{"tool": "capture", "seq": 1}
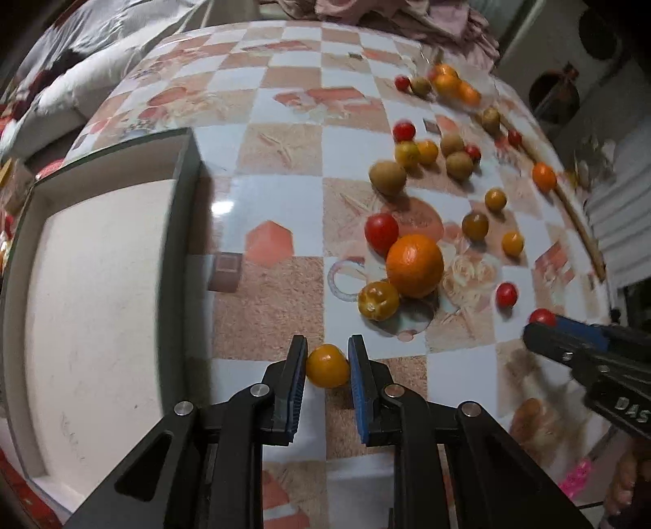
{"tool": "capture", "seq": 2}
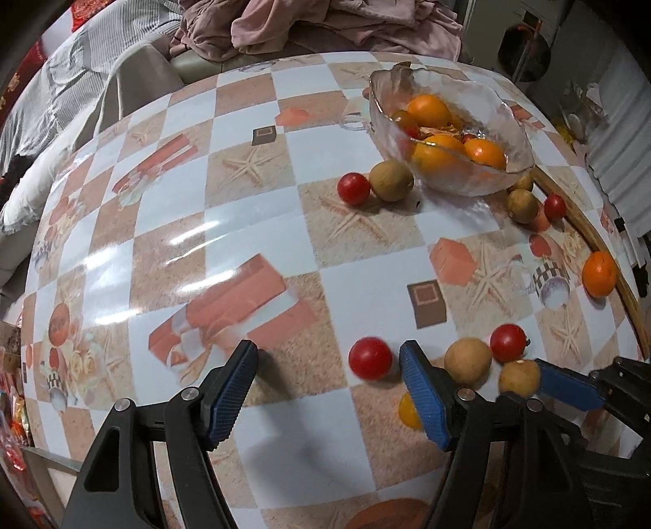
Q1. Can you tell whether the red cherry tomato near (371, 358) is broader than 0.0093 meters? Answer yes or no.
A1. Yes

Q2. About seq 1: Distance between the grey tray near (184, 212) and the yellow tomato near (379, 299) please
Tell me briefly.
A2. 0.132 meters or so.

